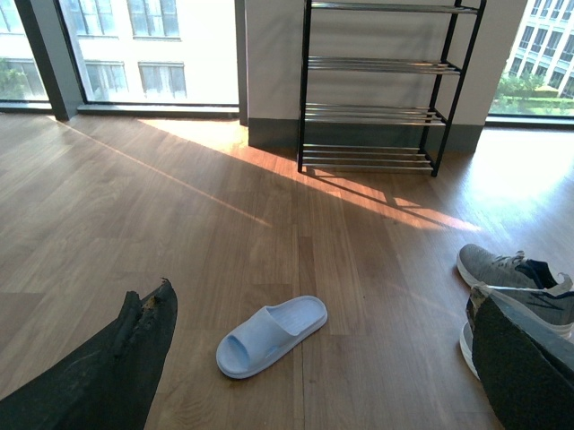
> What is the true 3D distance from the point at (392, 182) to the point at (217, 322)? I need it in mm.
768
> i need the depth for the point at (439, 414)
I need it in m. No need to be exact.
0.56
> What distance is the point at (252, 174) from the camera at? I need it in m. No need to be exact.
1.22
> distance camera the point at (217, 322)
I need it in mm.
698
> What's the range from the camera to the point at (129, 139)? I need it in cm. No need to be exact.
146
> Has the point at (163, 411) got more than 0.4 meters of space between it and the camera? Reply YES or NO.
YES.
